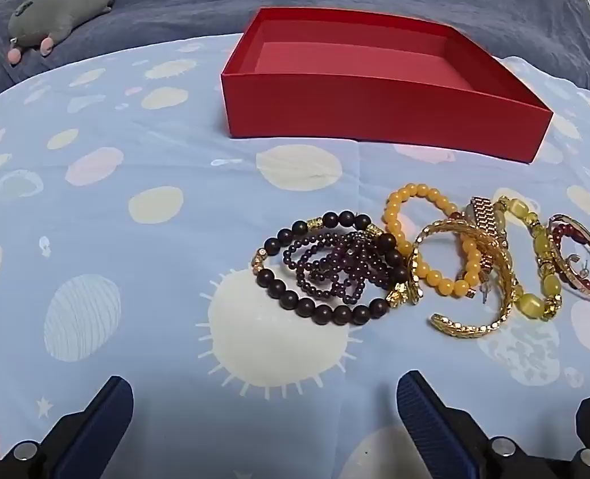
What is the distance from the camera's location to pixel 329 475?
102 millimetres

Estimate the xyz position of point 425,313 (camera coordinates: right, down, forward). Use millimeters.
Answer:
(59, 32, 148)

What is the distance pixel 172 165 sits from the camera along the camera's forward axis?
0.719 ft

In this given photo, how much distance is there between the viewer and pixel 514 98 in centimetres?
24.8

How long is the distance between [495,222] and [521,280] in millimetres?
35

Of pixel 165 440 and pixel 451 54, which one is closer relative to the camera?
pixel 165 440

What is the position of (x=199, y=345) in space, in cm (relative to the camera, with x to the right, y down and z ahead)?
(-3.9, 4.4, 13.6)

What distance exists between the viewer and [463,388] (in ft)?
0.41

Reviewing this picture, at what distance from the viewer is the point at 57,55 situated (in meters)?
0.74

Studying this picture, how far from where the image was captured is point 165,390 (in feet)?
0.40

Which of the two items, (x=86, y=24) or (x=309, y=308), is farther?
(x=86, y=24)

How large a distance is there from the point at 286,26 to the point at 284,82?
0.776ft

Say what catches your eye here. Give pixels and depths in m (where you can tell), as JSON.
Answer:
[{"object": "yellow-green bead bracelet", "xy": [537, 248]}, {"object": "dark bead bracelet", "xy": [321, 305]}, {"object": "grey plush toy", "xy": [56, 12], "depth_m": 0.722}, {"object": "empty red box", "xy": [382, 106], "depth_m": 0.215}, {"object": "gold chain bangle", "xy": [483, 317]}, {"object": "blue spotted cloth", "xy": [90, 260], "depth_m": 0.165}]

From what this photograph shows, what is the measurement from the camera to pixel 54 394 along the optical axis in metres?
0.12

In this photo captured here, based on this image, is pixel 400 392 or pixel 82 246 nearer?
pixel 400 392

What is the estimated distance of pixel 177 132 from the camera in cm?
24.8

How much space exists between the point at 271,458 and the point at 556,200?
0.25 meters

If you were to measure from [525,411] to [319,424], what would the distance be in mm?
93
